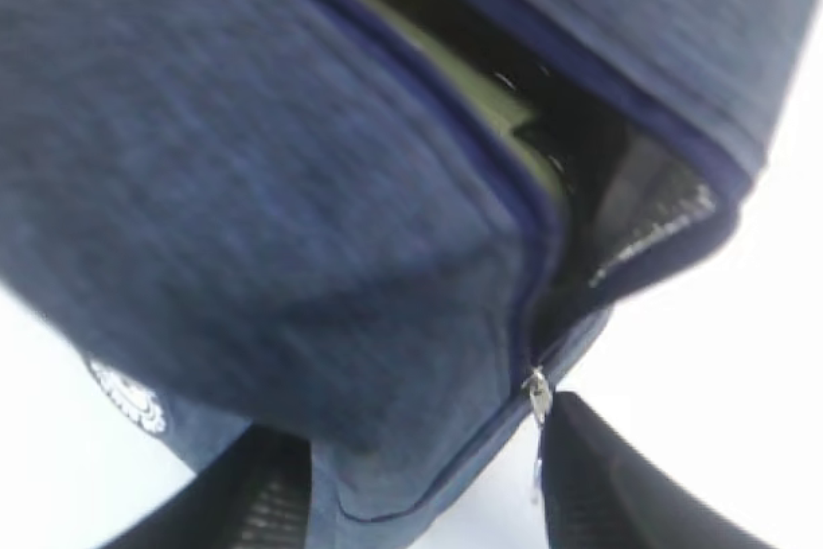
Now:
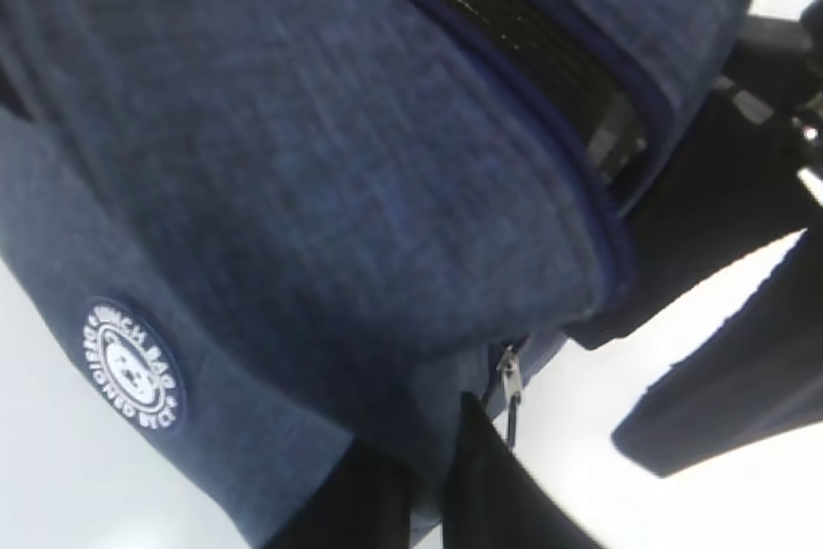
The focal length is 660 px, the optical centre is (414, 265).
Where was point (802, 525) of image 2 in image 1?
out of view
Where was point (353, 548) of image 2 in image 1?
on the gripper
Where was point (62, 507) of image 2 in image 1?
[57, 503]
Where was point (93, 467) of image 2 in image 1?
[92, 461]
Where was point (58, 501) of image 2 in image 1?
[54, 495]
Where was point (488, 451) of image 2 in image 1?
on the gripper
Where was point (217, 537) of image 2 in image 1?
hidden
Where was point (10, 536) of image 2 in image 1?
[1, 530]
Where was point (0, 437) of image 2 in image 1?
out of view
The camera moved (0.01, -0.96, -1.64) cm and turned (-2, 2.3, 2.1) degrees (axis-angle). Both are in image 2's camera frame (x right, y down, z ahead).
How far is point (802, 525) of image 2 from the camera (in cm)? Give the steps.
In image 1: out of view, so can't triangulate
Estimated depth ≈ 24.2 cm
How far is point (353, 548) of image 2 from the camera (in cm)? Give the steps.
In image 1: it moves with the camera, so can't triangulate
Estimated depth ≈ 7.2 cm
